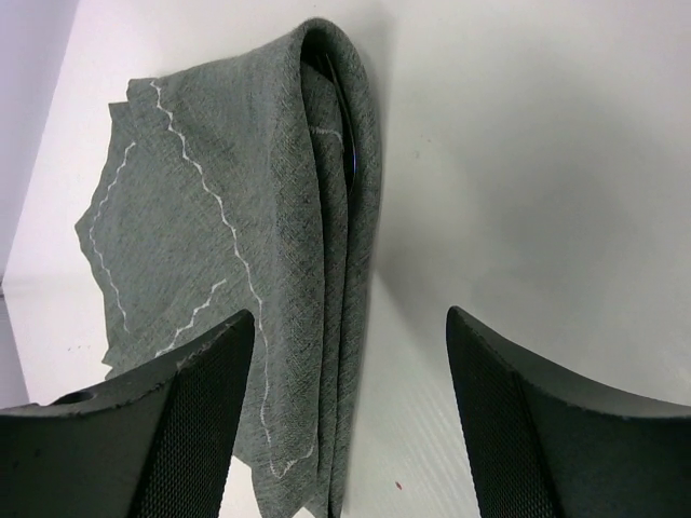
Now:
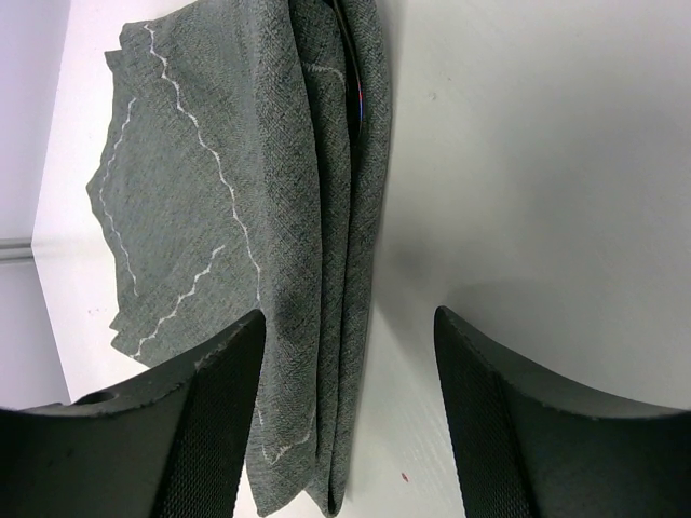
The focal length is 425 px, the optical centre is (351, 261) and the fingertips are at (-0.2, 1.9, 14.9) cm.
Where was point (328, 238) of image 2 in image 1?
[329, 272]
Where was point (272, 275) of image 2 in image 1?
[282, 305]
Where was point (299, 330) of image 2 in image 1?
[306, 353]
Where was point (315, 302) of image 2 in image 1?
[319, 328]
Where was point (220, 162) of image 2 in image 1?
[222, 205]
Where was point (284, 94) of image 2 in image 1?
[296, 153]
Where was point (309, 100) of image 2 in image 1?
[315, 158]
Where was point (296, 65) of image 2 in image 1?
[305, 130]
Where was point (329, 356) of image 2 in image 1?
[330, 377]
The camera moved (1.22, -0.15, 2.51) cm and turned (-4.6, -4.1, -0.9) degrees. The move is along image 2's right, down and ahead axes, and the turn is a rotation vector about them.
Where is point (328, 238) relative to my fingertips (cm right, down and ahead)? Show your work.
In image 1: (329, 272)
Lens distortion: small
With the camera's turn undone = (329, 272) rotated by (4.6, 4.1, 0.9) degrees = (360, 238)
Disparity in x = 360 − 328 = 32 px
Pixels from centre = 360 − 351 = 9 px
Depth = (focal length × move right − pixels from centre × move ahead) / disparity = (425 × 1.22 − 9 × 2.51) / 32 = (518.5 − 22.59) / 32 = 495.91 / 32 = 15.5 cm
Right of the camera = (x − centre x) × depth / focal length = (328 − 351) × 15.5 / 425 = -0.8 cm
Down from the camera = (y − centre y) × depth / focal length = (238 − 261) × 15.5 / 425 = -0.8 cm
Offset = (right, down, depth) − fingertips = (-0.8, -0.8, 15.5) − (-0.2, 1.9, 14.9) = (-0.6, -2.7, 0.6) cm
Would the fingertips close on that exact spot? no
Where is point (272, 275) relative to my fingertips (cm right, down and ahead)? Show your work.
In image 1: (282, 305)
Lens distortion: small
With the camera's turn undone = (282, 305) rotated by (4.6, 4.1, 0.9) degrees = (313, 270)
Disparity in x = 313 − 272 = 41 px
Pixels from centre = 313 − 351 = -38 px
Depth = (focal length × move right − pixels from centre × move ahead) / disparity = (425 × 1.22 − (-38) × 2.51) / 41 = (518.5 − (-95.38)) / 41 = 613.88 / 41 = 15.0 cm
Right of the camera = (x − centre x) × depth / focal length = (272 − 351) × 15.0 / 425 = -2.8 cm
Down from the camera = (y − centre y) × depth / focal length = (275 − 261) × 15.0 / 425 = 0.5 cm
Offset = (right, down, depth) − fingertips = (-2.8, 0.5, 15.0) − (-0.2, 1.9, 14.9) = (-2.6, -1.4, 0.1) cm
Would the fingertips close on that exact spot? maybe
